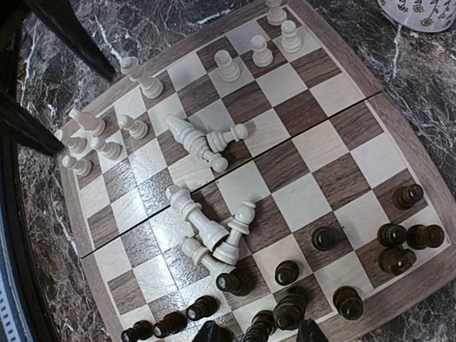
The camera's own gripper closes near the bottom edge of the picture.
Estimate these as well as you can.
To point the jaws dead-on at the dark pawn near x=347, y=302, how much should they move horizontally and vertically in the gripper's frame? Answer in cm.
4.7 cm right, then 2.7 cm down
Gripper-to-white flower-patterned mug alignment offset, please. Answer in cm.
14.5 cm right, then 14.9 cm up
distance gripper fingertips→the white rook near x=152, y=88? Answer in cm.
about 20.5 cm
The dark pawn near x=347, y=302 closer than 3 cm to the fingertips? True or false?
false
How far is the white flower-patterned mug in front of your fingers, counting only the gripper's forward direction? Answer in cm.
about 17.3 cm
